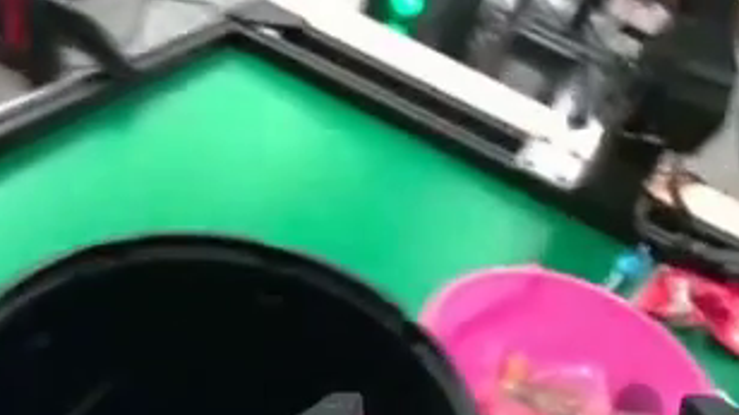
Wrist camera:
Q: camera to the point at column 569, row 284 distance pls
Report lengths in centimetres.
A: 38.7 centimeters
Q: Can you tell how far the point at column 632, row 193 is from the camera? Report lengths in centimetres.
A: 63.6 centimeters
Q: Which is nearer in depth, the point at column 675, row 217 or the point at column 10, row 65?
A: the point at column 675, row 217
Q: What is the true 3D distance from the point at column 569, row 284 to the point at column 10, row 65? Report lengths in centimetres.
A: 210.0 centimeters
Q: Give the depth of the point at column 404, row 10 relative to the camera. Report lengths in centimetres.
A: 224.7 centimeters
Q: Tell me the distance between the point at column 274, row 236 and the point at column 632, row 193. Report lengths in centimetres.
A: 30.0 centimeters
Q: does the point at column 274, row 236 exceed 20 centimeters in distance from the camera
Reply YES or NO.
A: YES
